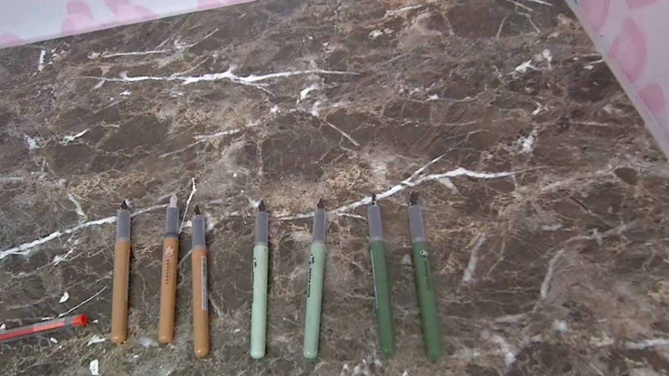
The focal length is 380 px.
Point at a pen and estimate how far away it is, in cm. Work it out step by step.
Position in the image: (258, 301)
Opposite edges: (258, 359), (262, 202)
Apparent size = sqrt((262 - 258)**2 + (359 - 202)**2) = 157 px
Physical size ~ 12.2 cm
Depth = focal length * physical size / apparent size = 380 * 12.2 / 157 = 29.5 cm
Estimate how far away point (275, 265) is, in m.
0.31
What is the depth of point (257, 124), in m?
0.38
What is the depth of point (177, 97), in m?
0.41
